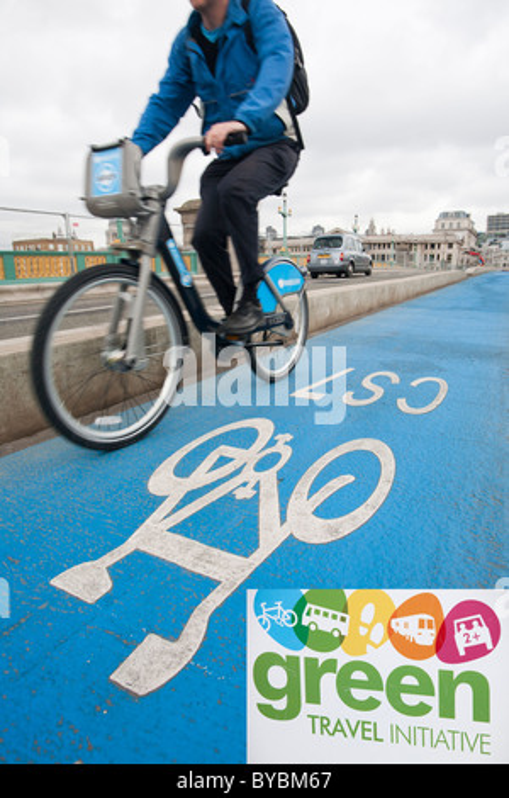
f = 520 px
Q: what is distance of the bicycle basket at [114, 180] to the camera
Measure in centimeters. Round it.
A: roughly 176 centimeters
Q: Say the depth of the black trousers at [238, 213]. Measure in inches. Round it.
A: roughly 80 inches
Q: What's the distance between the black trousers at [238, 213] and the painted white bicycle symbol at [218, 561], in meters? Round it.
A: roughly 1.34 meters
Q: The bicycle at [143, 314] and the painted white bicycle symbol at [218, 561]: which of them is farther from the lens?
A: the bicycle
